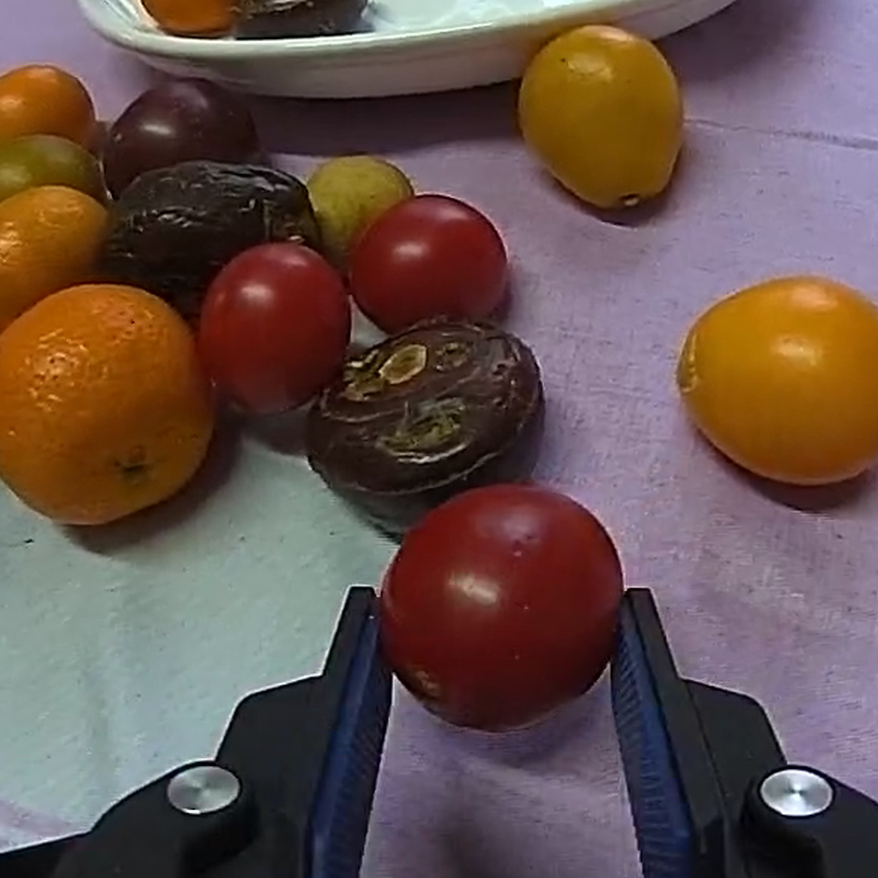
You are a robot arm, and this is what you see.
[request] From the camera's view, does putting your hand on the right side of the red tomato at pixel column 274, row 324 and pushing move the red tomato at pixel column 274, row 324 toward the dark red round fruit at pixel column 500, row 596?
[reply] no
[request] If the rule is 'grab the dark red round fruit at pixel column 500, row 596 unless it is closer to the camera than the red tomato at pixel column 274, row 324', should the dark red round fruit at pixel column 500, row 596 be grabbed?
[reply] no
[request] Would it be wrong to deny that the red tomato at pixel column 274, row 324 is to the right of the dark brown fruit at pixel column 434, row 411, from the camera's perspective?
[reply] no
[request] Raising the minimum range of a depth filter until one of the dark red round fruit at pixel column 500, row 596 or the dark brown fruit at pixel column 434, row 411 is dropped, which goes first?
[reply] the dark red round fruit
